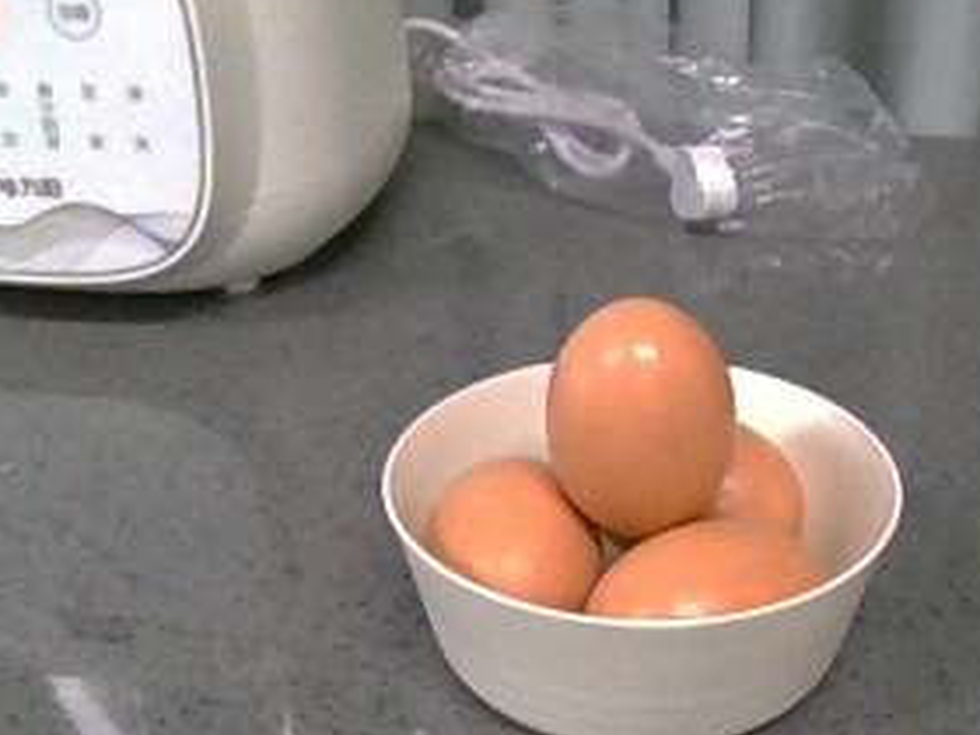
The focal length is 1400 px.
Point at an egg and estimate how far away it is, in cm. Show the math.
Position in the image: (642, 376)
Edges: (640, 299), (640, 537)
Apparent size = 537 - 299 = 238 px
Actual size ≈ 5.3 cm
Depth = focal length * actual size / apparent size = 1400 * 5.3 / 238 = 31.2 cm
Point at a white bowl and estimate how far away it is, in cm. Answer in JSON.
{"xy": [635, 687], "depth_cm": 29.1}
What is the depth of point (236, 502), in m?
0.404
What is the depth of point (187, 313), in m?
0.519
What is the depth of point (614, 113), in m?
0.637
